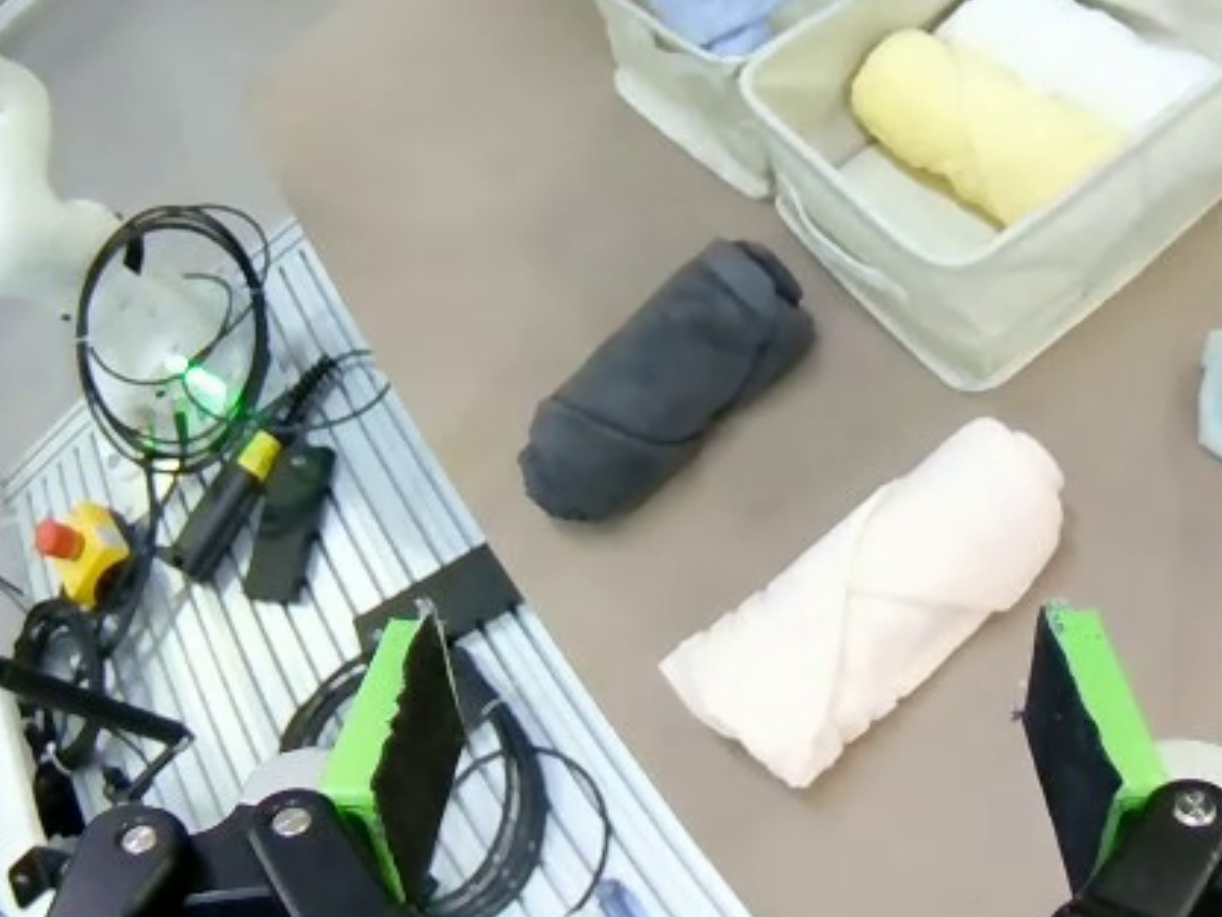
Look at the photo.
Compute the real length of the pink roll. Give it in m. Digits only.

0.220

Estimate the distance between the camera and the pink roll. Give it in m. Digits only.

0.507

